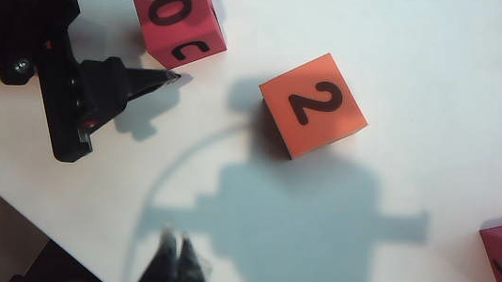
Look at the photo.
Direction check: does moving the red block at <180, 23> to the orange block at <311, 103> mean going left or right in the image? right
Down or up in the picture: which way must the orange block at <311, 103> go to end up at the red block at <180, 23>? up
